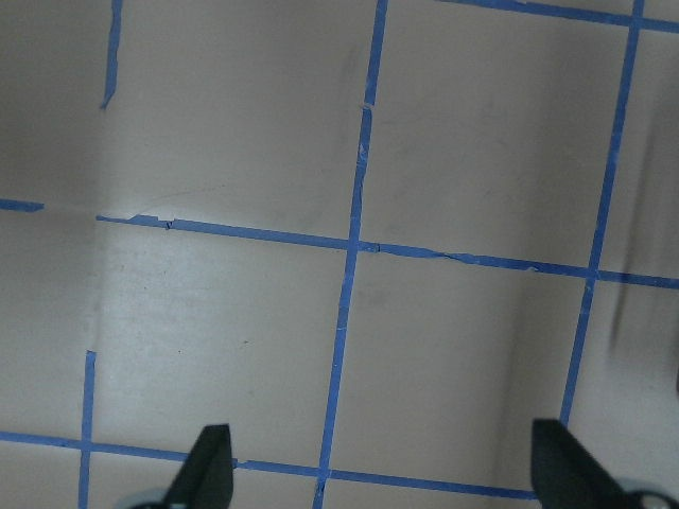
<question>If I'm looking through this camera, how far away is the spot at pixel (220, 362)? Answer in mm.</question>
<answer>495 mm</answer>
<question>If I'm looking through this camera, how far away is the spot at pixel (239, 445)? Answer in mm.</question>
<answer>506 mm</answer>
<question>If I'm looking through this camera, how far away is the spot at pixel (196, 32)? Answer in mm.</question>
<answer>457 mm</answer>
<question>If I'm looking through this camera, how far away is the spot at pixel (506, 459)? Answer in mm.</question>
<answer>507 mm</answer>
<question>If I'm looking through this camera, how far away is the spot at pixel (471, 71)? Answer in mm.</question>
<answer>461 mm</answer>
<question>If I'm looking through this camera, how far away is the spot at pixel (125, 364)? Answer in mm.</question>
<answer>495 mm</answer>
